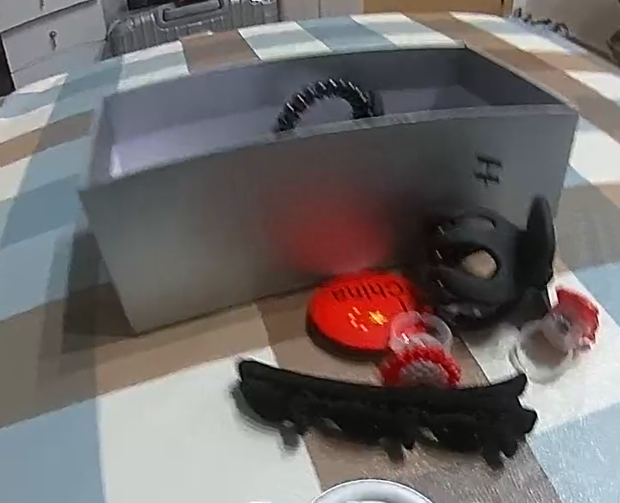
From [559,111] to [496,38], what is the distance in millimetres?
385

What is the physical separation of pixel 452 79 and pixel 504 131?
0.10 m

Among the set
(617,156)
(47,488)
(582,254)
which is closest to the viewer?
(47,488)

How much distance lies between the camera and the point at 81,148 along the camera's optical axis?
33.8 cm

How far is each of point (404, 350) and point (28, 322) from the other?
0.16m

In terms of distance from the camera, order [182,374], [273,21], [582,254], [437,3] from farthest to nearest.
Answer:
[437,3] > [273,21] > [582,254] > [182,374]

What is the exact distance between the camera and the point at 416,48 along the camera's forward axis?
25.1 cm

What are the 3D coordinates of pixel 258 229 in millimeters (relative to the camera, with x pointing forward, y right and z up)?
(177, -17, 8)

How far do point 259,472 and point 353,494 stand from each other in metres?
0.03

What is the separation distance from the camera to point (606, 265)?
205 mm

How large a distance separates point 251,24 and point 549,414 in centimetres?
145.3

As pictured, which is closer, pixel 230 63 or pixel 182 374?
pixel 182 374

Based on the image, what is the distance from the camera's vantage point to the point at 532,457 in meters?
0.14

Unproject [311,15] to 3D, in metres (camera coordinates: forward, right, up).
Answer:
(1.607, -0.015, 0.785)

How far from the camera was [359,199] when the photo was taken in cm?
18.2

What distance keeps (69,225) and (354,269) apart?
0.518ft

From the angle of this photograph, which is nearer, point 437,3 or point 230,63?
point 230,63

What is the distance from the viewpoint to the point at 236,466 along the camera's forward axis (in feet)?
0.47

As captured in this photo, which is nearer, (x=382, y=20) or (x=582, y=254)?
(x=582, y=254)

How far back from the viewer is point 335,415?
0.471 feet

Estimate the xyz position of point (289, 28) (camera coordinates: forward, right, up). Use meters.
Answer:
(0.542, -0.027, 0.249)

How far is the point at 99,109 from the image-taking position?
0.21m

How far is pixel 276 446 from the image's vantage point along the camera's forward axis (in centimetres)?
14.6
